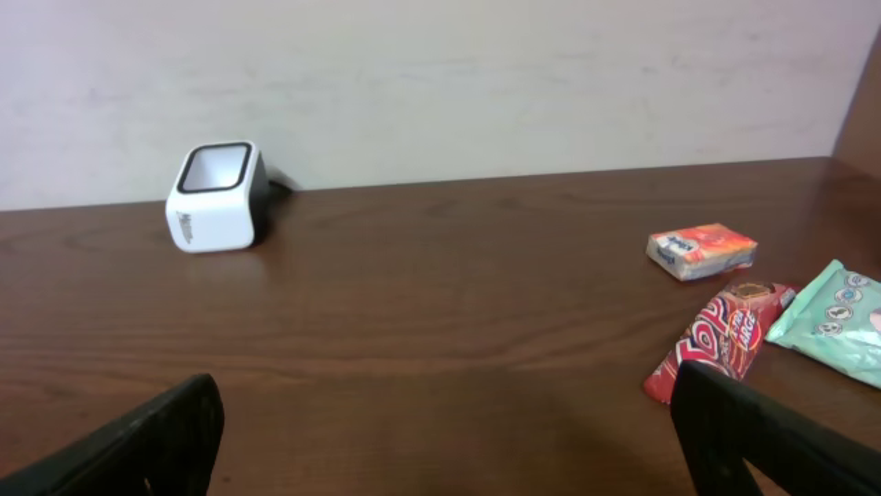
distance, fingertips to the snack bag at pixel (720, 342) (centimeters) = 28.9
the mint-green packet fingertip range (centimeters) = 33.8
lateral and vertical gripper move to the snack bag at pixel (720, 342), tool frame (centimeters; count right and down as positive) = (19.4, 11.6)
